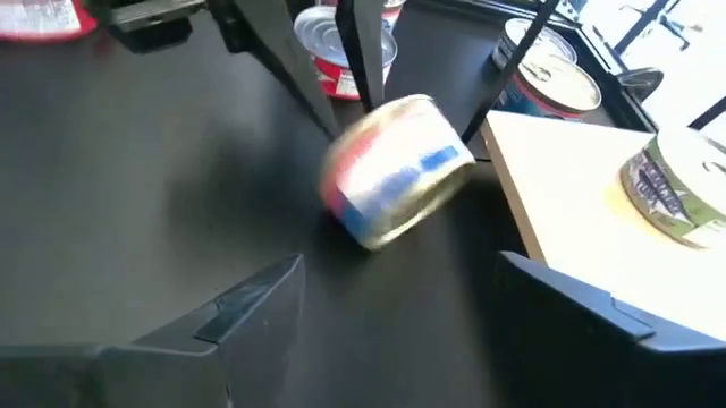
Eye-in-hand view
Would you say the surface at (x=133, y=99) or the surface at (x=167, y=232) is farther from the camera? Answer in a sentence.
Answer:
Of the surface at (x=133, y=99) and the surface at (x=167, y=232), the more remote from the camera is the surface at (x=133, y=99).
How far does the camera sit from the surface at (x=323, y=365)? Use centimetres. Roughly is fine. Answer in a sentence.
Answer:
Along the camera's viewing axis, the surface at (x=323, y=365) is 18 centimetres out.
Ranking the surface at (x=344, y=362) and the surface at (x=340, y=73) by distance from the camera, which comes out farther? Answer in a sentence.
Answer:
For the surface at (x=344, y=362) versus the surface at (x=340, y=73), the deeper object is the surface at (x=340, y=73).
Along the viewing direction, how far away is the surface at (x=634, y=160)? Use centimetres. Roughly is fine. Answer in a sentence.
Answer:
In this image, the depth of the surface at (x=634, y=160) is roughly 25 centimetres.
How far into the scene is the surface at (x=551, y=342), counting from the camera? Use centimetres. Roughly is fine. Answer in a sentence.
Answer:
From where the picture was taken, the surface at (x=551, y=342) is about 8 centimetres away.
